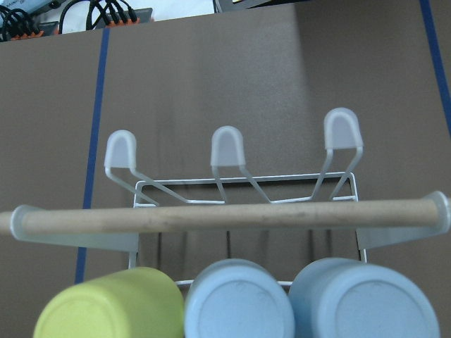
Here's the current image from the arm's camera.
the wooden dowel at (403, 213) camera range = 6in
